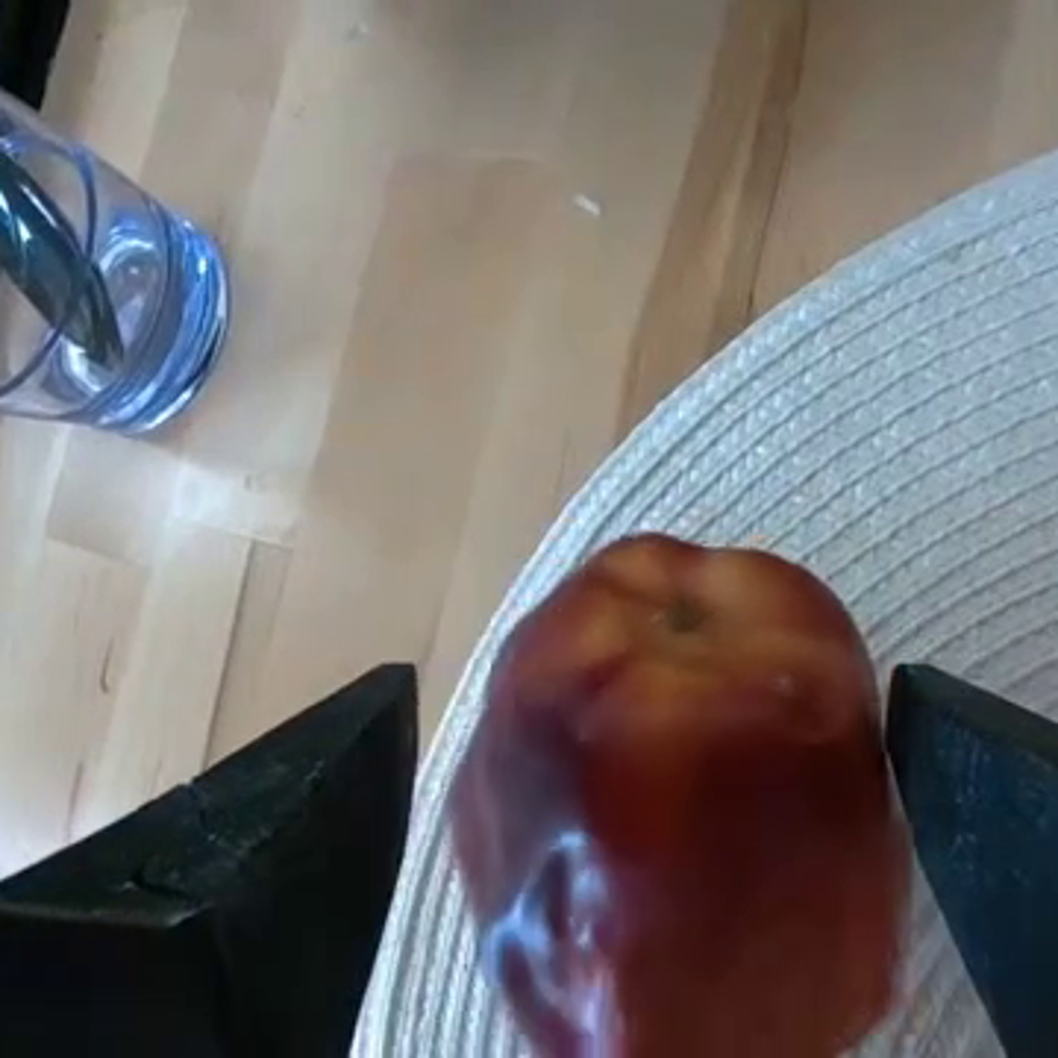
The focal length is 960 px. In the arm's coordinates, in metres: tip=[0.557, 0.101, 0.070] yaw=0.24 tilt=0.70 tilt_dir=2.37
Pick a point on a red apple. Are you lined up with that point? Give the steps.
Red apple: pixel (686, 792)
Going straight down, the gripper lands at: (657, 703)
Gap right in the image ≈ 0.006 m
Gap up in the image ≈ -0.010 m
Image right, in the arm's axes = (cos(yaw), sin(yaw)) = (cos(0.24), sin(0.24)) = (0.971, 0.238)
Image up, in the arm's axes = (-sin(yaw), cos(yaw)) = (-0.238, 0.971)
Move = gap right · image right + gap up · image up = 0.006 · (0.971, 0.238) + (-0.010) · (-0.238, 0.971) = (0.008, -0.008) m
New position = tip + move = (0.557, 0.101) + (0.008, -0.008) = (0.565, 0.093) m
Distance to move = √(0.008² + (-0.008)²) = 0.011 m
Lined up (within 0.02 m)? 0.011 < 0.02, so yes
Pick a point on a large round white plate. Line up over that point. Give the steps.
Large round white plate: pixel (1003, 354)
Going straight down, the gripper lands at: (657, 703)
Gap right in the image ≈ 0.042 m
Gap up in the image ≈ 0.061 m
Image right, in the arm's axes = (cos(yaw), sin(yaw)) = (cos(0.24), sin(0.24)) = (0.971, 0.238)
Image up, in the arm's axes = (-sin(yaw), cos(yaw)) = (-0.238, 0.971)
Move = gap right · image right + gap up · image up = 0.042 · (0.971, 0.238) + 0.061 · (-0.238, 0.971) = (0.026, 0.069) m
New position = tip + move = (0.557, 0.101) + (0.026, 0.069) = (0.583, 0.170) m
Distance to move = √(0.026² + 0.069²) = 0.074 m
Lined up to begin with (within 0.02 m)? 0.074 ≥ 0.02, so no
